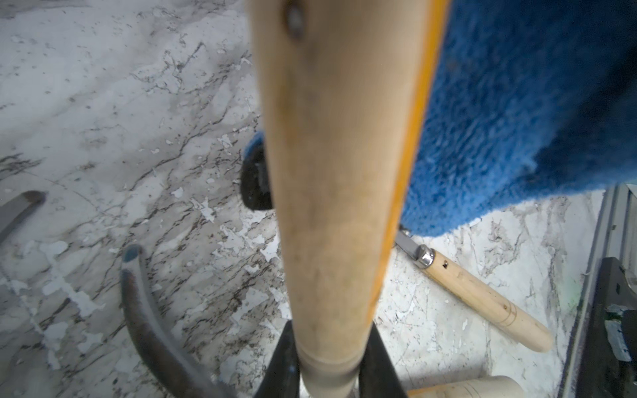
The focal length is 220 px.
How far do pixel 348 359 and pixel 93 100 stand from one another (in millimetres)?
206

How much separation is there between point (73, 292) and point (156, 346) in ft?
0.166

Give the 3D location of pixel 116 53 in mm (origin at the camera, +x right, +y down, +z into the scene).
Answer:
(-148, -101, 161)

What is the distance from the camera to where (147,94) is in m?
0.159

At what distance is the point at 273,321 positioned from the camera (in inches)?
5.64

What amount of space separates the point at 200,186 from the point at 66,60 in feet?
0.382

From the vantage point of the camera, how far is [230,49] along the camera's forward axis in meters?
0.196

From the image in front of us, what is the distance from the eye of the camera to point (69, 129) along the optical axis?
13.6 cm

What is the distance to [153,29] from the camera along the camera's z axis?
17.7 centimetres

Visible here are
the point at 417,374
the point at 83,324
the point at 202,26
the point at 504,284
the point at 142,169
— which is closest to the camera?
the point at 83,324

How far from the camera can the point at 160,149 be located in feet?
0.496

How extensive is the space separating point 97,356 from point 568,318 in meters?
0.410

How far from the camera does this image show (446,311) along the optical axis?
192mm

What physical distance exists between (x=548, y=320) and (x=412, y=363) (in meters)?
0.183

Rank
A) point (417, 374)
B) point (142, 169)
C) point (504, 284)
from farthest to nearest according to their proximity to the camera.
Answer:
point (504, 284), point (417, 374), point (142, 169)

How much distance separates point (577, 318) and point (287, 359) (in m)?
0.357

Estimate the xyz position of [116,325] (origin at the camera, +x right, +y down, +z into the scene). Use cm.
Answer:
(-10.8, 6.0, 11.7)

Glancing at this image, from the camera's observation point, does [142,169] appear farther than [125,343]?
Yes

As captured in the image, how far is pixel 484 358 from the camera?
191 mm

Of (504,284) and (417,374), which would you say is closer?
(417,374)

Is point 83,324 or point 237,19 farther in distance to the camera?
point 237,19

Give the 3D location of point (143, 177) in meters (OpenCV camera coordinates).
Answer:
(-0.114, -0.015, 0.143)

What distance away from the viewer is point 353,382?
3.02 inches
